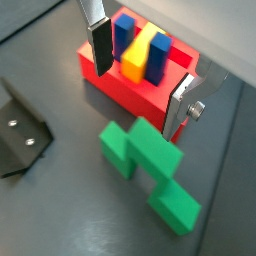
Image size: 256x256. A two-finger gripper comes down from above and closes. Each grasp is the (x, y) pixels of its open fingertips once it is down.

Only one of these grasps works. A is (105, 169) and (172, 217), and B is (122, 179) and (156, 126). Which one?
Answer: B

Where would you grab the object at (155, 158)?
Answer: [[127, 183], [156, 128]]

